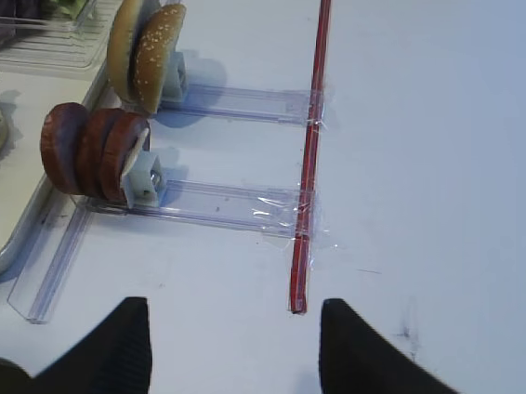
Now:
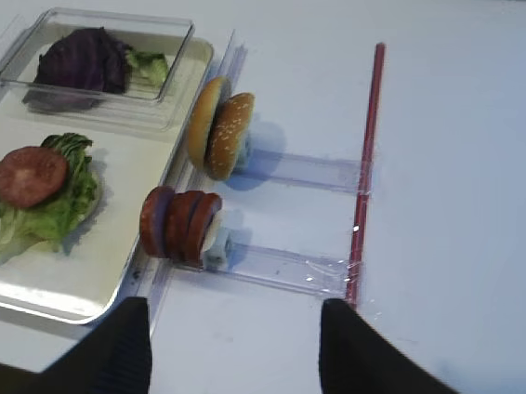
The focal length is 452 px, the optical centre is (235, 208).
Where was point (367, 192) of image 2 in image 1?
[317, 122]
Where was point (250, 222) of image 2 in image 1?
[186, 159]
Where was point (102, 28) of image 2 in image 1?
out of view
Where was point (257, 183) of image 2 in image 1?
[195, 119]
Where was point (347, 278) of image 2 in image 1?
[297, 209]
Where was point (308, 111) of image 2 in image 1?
[250, 47]
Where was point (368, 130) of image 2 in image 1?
[317, 63]
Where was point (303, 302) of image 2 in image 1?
[248, 239]
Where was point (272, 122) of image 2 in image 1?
[211, 58]
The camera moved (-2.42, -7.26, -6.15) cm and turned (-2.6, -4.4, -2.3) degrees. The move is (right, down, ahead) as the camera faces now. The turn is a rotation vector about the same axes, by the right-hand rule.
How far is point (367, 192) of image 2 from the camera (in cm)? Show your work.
Same point in image 1: (317, 122)
Lens distortion: small
Corrected for the turn = (317, 122) rotated by (2.6, 4.4, 2.3) degrees = (358, 103)
Shift in y = 103 - 192 = -89 px
Pixels from centre = 103 - 208 = -105 px
Depth = (focal length · move down - pixels from centre · move ahead) / shift = (452 · (-7.26) - (-105) · (-6.15)) / (-89) = (-3281.52 - 645.75) / (-89) = -3927.27 / (-89) = 44.1 cm
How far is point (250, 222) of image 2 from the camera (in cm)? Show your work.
Same point in image 1: (186, 159)
Lens distortion: small
Corrected for the turn = (186, 159) rotated by (2.6, 4.4, 2.3) degrees = (223, 137)
Shift in y = 137 - 222 = -85 px
Pixels from centre = 137 - 208 = -71 px
Depth = (focal length · move down - pixels from centre · move ahead) / shift = (452 · (-7.26) - (-71) · (-6.15)) / (-85) = (-3281.52 - 436.65) / (-85) = -3718.17 / (-85) = 43.7 cm
